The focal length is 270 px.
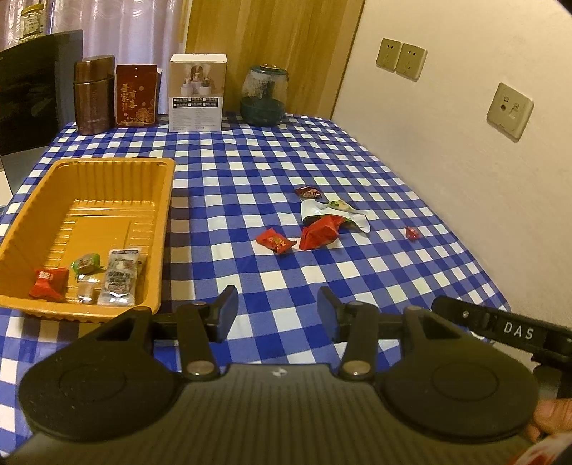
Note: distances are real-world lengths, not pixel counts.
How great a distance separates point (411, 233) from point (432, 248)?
57 mm

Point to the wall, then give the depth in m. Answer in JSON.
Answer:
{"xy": [465, 150], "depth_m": 0.439}

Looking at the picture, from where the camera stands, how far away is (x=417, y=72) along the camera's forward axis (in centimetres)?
51.0

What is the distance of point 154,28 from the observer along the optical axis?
3.401 feet

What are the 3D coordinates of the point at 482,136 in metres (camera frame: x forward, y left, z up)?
(0.394, -0.408, 0.178)

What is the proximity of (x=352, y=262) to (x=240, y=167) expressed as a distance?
0.946 ft

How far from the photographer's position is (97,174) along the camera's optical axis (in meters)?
0.35

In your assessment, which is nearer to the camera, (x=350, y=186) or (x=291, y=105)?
(x=350, y=186)

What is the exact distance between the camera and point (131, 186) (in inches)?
14.70

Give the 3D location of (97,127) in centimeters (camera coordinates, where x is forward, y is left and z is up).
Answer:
(52.3, 45.3, 24.6)

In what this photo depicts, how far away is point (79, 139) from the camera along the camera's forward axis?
1.635 feet

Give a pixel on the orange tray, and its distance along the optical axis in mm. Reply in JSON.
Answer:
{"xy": [163, 229], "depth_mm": 268}

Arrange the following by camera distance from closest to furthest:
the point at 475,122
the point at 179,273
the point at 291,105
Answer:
the point at 179,273 → the point at 475,122 → the point at 291,105

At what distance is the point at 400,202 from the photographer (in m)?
0.54

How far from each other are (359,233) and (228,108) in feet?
1.83

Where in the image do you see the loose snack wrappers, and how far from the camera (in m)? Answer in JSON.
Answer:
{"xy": [322, 222], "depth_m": 0.370}

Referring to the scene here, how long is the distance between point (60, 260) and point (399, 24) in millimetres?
894

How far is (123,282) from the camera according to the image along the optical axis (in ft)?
0.81

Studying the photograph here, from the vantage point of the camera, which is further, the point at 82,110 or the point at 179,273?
the point at 82,110

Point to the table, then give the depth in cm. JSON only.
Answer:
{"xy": [272, 272], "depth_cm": 33.5}

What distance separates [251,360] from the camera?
9.52 inches
